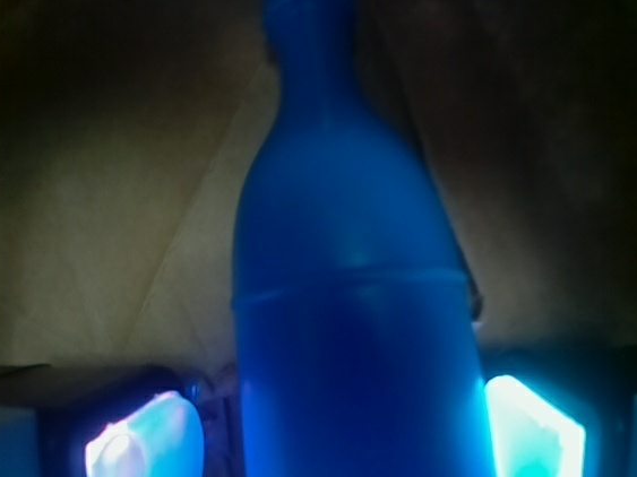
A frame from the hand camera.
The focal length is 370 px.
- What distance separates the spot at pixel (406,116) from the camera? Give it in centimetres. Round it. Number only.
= 8
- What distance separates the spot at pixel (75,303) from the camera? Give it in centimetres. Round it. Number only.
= 7
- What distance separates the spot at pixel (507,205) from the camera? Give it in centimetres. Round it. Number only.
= 7
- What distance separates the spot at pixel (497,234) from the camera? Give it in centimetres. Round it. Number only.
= 7
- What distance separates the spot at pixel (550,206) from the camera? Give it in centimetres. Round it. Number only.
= 7
